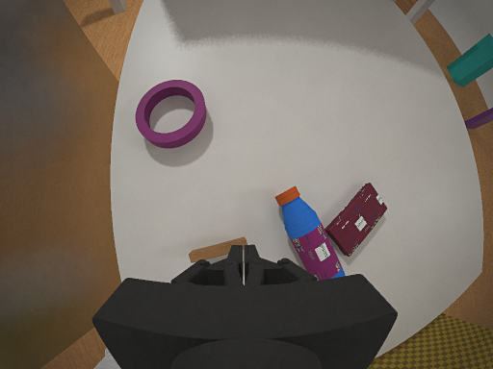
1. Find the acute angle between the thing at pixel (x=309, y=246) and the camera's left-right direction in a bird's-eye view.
approximately 62 deg
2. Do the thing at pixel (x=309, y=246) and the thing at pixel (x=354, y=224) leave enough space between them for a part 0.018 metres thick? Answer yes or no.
no
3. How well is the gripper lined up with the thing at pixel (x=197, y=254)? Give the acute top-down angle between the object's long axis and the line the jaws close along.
approximately 15 deg
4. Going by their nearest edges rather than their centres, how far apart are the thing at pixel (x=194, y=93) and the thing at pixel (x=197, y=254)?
approximately 0.143 metres
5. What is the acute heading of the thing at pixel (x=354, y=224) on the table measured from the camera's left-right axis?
approximately 40 deg
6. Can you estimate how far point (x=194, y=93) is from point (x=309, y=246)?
approximately 0.254 metres
